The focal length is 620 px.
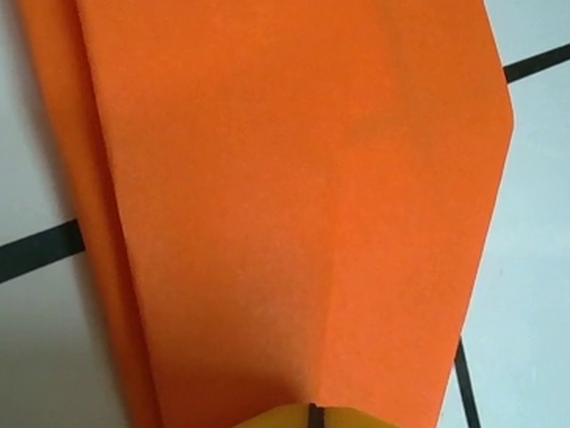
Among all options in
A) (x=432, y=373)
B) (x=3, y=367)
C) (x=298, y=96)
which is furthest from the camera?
(x=432, y=373)

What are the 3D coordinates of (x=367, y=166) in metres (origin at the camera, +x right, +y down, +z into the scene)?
(0.014, -0.008, 0.101)

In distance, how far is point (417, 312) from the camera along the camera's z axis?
111 millimetres

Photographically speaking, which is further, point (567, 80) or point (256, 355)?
point (567, 80)

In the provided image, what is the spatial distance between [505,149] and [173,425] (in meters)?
0.087

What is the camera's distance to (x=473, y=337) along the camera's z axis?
129 millimetres

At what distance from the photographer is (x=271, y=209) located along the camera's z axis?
0.293 feet

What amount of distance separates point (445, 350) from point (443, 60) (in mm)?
54

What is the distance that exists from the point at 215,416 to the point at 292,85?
48mm

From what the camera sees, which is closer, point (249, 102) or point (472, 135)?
point (249, 102)

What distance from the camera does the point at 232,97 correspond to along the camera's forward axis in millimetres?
85

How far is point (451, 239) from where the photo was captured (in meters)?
0.117

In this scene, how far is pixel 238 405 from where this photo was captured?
8.7cm

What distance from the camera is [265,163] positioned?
88 mm

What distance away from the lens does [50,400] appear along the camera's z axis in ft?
0.245

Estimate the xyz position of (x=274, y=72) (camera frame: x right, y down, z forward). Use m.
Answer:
(-0.001, -0.020, 0.089)

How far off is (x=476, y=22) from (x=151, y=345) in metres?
0.088

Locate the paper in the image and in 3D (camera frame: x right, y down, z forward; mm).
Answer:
[293, 149], at (1, -9, 92)
